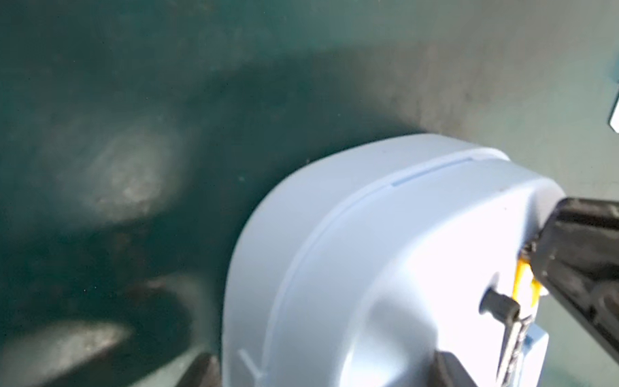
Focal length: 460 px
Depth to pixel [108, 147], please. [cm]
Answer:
About 8.0 cm from the camera.
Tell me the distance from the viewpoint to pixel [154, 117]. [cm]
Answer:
It's about 8.2 cm away.
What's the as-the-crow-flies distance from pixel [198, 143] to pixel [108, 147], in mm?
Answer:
Estimated: 16 mm.
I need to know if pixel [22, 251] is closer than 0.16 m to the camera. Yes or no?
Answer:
Yes
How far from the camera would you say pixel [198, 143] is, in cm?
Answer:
I'd estimate 8.9 cm.
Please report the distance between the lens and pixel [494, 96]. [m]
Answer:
About 0.147 m.
